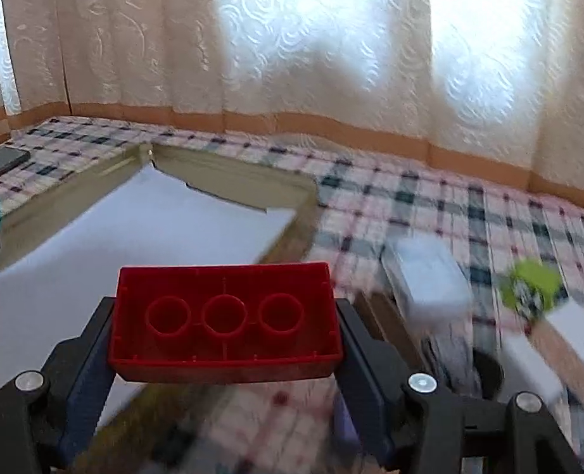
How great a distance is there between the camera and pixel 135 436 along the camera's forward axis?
0.501 feet

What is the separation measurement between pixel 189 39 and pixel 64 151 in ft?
0.78

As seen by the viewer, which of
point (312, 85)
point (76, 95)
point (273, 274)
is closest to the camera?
point (273, 274)

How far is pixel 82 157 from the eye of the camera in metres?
0.46

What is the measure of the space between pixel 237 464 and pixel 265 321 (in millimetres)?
116

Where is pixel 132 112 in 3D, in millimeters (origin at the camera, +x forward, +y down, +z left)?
(564, -199, 253)

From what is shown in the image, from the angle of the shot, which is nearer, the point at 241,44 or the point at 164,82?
the point at 241,44

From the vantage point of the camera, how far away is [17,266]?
10.21 inches

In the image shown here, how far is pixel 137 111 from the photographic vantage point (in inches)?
22.06

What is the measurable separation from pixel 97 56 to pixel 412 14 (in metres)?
0.47

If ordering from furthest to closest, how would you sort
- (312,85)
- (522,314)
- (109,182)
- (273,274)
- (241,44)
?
1. (312,85)
2. (241,44)
3. (109,182)
4. (522,314)
5. (273,274)

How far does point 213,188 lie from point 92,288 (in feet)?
0.53

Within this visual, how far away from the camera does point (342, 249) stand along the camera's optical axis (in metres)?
0.33

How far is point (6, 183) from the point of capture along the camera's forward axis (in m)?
0.39

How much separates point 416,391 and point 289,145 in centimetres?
45.9

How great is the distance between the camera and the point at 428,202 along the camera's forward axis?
1.343 feet

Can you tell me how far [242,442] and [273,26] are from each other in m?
0.45

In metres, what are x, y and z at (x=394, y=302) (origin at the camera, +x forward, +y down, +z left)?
(0.277, 0.048, -0.076)

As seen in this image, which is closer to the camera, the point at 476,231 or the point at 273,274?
the point at 273,274

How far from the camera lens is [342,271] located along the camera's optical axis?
30.9 cm

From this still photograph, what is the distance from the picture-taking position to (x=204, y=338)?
0.10 meters

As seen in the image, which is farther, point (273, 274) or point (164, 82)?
point (164, 82)

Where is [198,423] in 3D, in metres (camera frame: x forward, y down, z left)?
(0.189, 0.102, 0.046)
